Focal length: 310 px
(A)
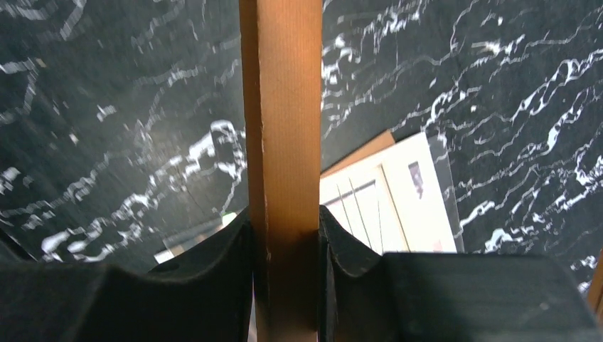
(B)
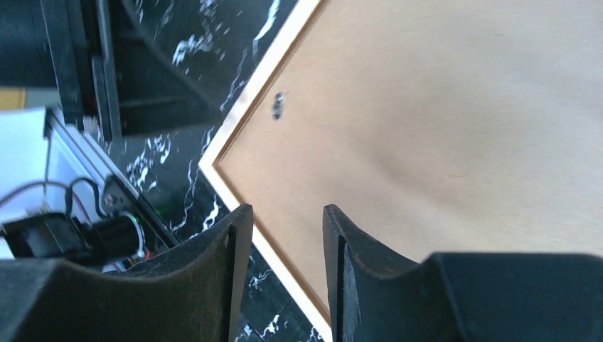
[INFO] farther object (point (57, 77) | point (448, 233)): point (448, 233)
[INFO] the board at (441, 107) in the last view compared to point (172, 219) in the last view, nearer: the board at (441, 107) in the last view
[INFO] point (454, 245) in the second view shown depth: 208mm
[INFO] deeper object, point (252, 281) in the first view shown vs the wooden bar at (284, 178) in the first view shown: point (252, 281) in the first view shown
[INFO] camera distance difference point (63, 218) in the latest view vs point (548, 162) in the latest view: 186mm
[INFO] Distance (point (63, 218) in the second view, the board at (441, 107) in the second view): 415mm
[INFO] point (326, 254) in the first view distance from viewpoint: 101mm
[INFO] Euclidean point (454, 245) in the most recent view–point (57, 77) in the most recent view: 259mm
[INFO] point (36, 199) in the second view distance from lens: 601mm
